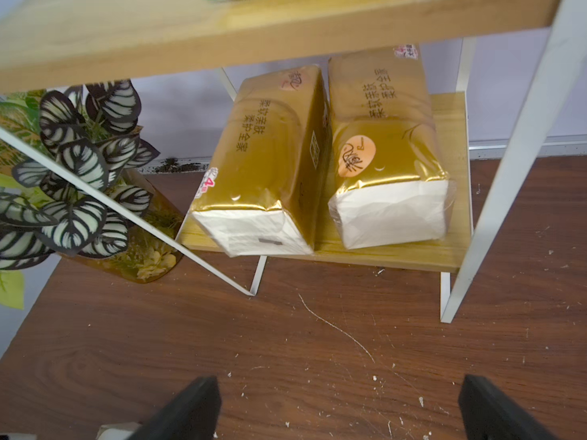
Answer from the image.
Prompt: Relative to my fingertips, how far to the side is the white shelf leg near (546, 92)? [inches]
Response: Right 2.8 in.

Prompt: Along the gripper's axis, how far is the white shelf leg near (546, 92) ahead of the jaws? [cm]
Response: 4.0 cm.

